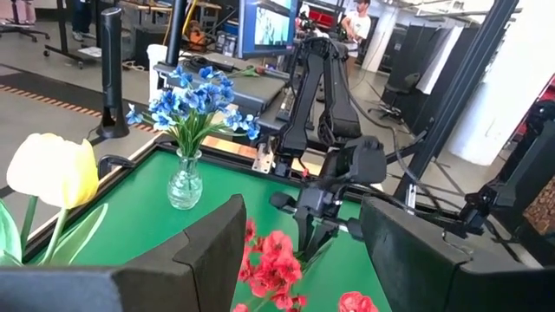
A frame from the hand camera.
Input: If each half of the frame held a separate inventory, which half's inventory, left or right, would be missing the yellow flower located at [53, 174]?
Output: Right
Input: If the yellow flower located at [53, 174] were pushed to the right in the image, would it end up nearer the photo's centre?
Output: Yes
